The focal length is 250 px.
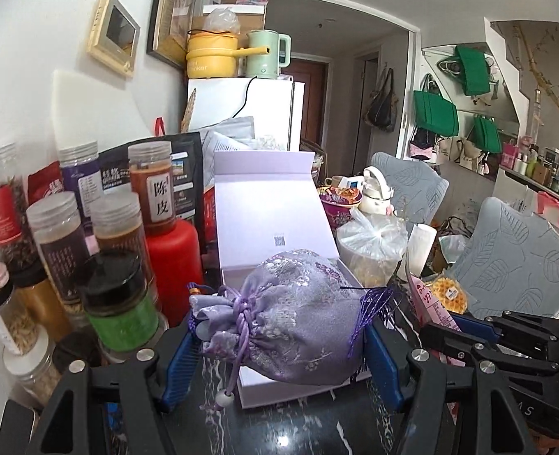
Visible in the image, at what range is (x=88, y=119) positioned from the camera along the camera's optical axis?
339 millimetres

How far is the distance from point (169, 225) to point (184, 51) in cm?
94.8

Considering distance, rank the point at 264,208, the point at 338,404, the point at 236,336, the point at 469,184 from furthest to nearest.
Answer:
the point at 469,184 → the point at 264,208 → the point at 338,404 → the point at 236,336

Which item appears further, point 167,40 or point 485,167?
point 485,167

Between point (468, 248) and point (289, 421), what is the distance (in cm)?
73.3

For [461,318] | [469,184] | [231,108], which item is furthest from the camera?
[469,184]

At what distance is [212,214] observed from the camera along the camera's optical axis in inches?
19.81

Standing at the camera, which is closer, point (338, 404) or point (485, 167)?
point (338, 404)

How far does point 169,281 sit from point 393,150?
2.125 metres

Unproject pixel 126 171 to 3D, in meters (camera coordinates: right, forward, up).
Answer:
(-0.237, 0.334, 0.089)

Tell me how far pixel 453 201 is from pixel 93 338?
2.560m

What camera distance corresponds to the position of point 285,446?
0.206m

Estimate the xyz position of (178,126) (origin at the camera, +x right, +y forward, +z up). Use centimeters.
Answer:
(-47.2, 104.8, 47.4)

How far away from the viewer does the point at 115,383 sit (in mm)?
59

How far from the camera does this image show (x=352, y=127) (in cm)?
308.9

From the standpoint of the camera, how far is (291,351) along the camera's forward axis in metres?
0.081

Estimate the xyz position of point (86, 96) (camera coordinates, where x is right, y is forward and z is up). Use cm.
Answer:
(-35.9, 31.9, 25.0)

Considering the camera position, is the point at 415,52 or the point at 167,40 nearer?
the point at 167,40

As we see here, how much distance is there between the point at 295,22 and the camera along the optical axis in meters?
1.944

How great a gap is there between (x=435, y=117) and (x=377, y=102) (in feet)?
2.212

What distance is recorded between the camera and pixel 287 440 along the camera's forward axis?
21.2 cm

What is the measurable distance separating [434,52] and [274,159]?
213.5 centimetres

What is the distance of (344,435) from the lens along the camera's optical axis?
216 millimetres
